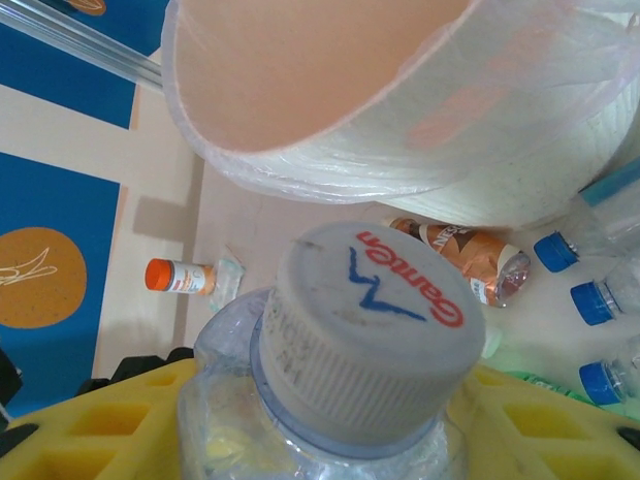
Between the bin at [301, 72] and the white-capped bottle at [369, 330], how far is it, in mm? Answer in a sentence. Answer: A straight line from the white-capped bottle at [369, 330] to the bin at [301, 72] would be 335 millimeters long.
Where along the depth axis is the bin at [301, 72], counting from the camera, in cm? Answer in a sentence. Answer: From where the picture was taken, the bin at [301, 72] is about 35.4 centimeters away.
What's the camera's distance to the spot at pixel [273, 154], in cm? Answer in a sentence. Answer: From the viewpoint of this photo, the spot at pixel [273, 154] is 18.2 centimeters away.
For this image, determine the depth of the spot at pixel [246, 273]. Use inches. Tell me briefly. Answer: The spot at pixel [246, 273] sits 26.1 inches from the camera.
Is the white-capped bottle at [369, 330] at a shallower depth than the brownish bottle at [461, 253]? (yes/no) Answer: Yes.
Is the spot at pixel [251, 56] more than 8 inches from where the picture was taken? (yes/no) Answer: Yes.
